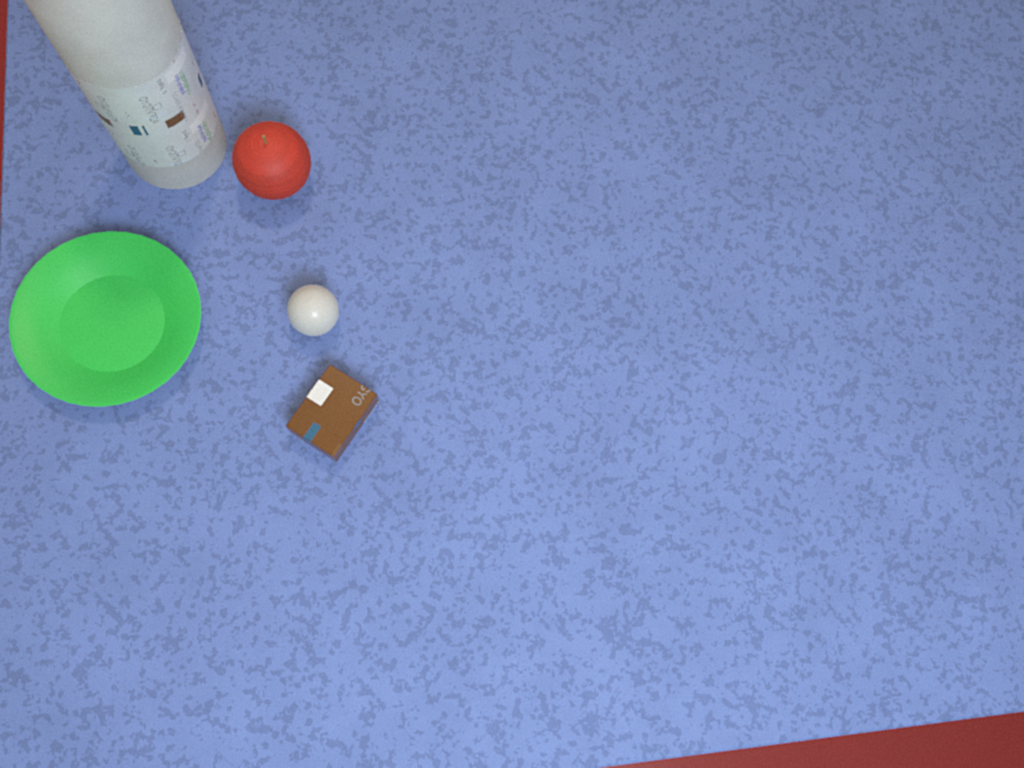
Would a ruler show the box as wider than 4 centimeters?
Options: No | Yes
Yes
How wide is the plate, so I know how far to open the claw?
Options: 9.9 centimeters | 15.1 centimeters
15.1 centimeters
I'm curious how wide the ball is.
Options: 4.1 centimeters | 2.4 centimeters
4.1 centimeters
